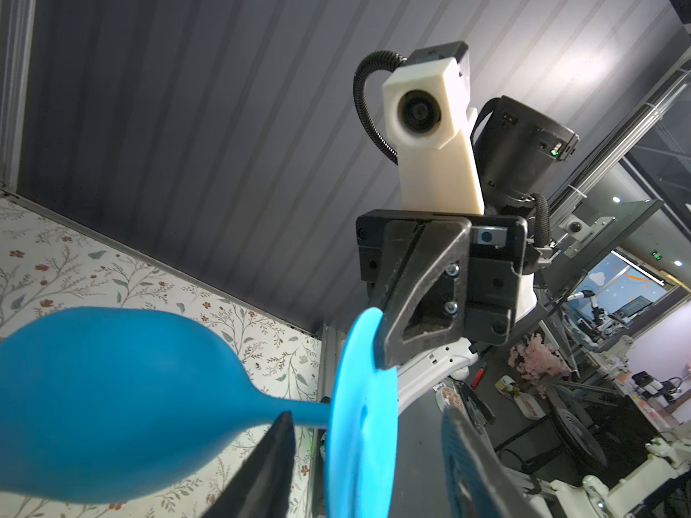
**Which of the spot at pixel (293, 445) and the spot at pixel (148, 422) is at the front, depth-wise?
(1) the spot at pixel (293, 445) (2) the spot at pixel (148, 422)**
(1)

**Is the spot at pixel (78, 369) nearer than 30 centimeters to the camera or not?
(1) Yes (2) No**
(1)

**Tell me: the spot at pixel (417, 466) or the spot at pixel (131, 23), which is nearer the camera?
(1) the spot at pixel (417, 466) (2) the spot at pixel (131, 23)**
(2)

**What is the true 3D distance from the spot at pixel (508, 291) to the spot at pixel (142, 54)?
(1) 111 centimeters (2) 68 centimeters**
(2)

